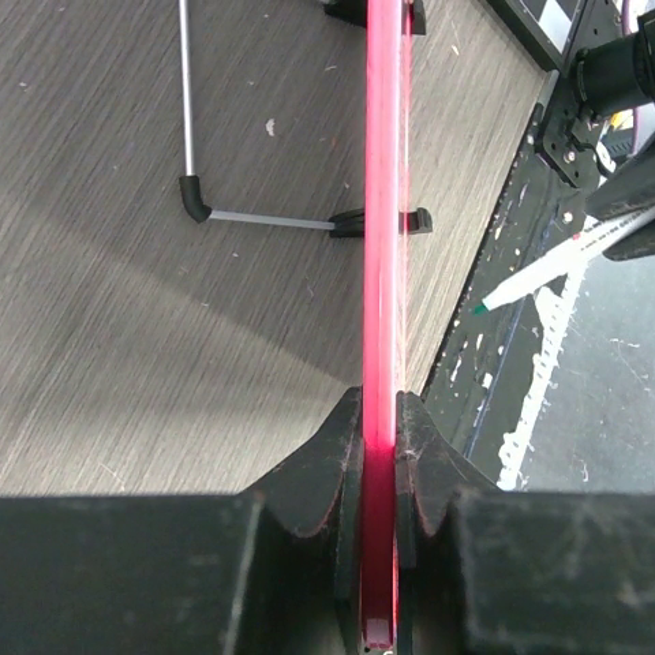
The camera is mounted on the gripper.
Q: Someone behind the camera is looking at the red strip at (385, 184). Which way should they turn their head to see the marker at (590, 242), right or left? Format: JSON
A: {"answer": "right"}
Q: In a horizontally flipped copy of this photo, is the marker at (590, 242) to the right or left of the red strip at (385, 184)? Format: JSON
A: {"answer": "left"}
Q: If the red strip at (385, 184) and the marker at (590, 242) were lined up directly in front of the lens without changing how far each is from it, which would be at least partly hidden, the marker at (590, 242) or the red strip at (385, 184)? Format: JSON
A: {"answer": "the marker"}
Q: A helper must lay a rope straight from the camera to one object. Which requires the shortest rope, the marker at (590, 242) or the red strip at (385, 184)? Format: JSON
A: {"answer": "the red strip"}
